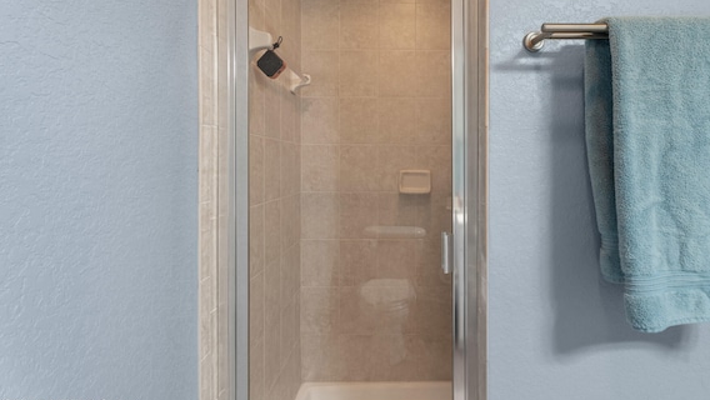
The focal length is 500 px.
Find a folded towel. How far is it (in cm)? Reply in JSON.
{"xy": [688, 168], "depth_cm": 104.8}
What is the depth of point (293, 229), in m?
1.489
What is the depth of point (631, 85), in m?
1.041
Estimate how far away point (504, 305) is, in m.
1.193
